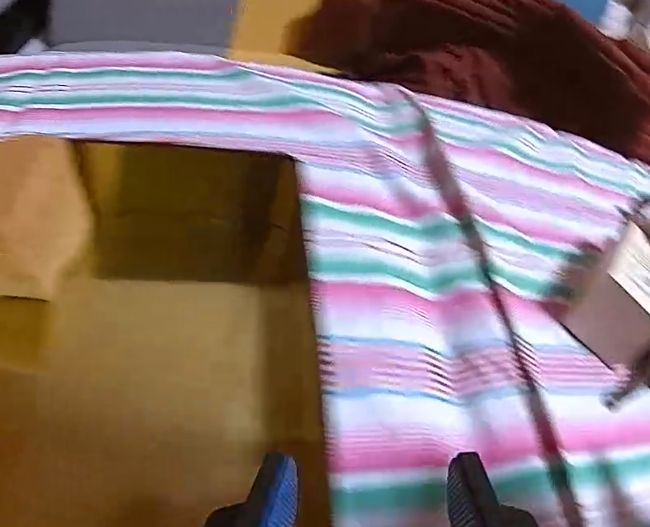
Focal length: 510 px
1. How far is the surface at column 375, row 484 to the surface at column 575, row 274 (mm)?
238 millimeters
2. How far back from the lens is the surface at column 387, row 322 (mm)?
271 millimeters
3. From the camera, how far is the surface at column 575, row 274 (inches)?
13.7 inches
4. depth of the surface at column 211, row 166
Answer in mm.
267 millimeters
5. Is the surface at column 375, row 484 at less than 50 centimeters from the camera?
Yes
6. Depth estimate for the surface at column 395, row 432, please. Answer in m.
0.225 meters
